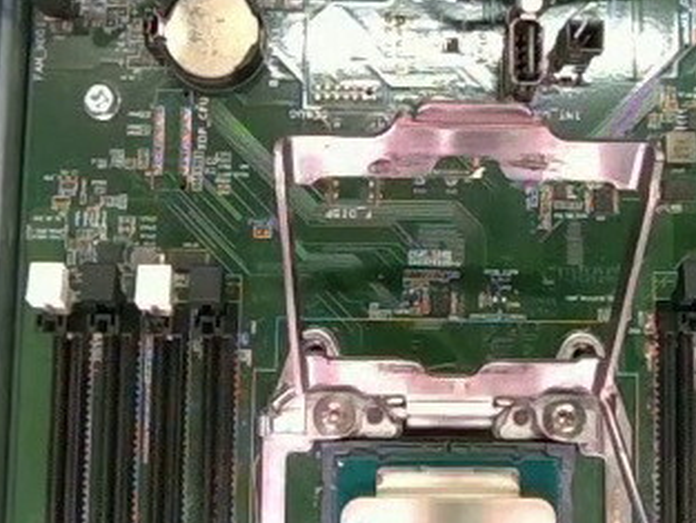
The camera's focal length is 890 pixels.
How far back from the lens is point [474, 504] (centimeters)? Relative to the camera, point [474, 504] sits at a depth of 17.3 cm.
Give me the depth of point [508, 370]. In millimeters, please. From the viewpoint of this photo, point [508, 370] is 180 mm away.
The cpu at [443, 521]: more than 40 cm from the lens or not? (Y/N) N
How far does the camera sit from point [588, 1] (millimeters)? The camera is separated from point [588, 1] by 188 mm.
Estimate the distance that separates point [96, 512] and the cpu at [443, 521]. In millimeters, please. distance from point [96, 512] to the cpu at [443, 521] is roughly 70 mm
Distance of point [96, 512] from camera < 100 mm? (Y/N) N
